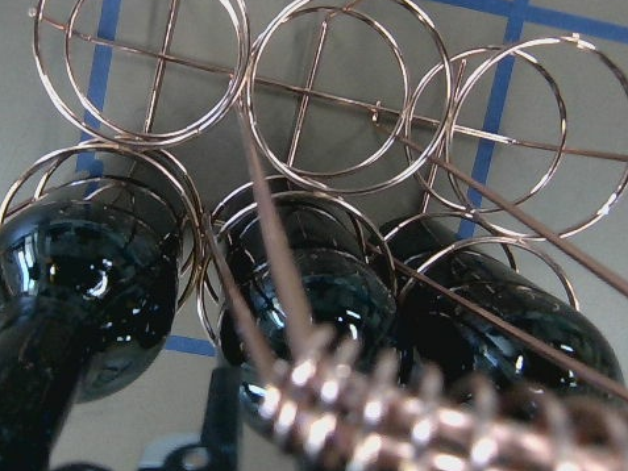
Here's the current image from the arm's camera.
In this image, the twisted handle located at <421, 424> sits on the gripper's right.
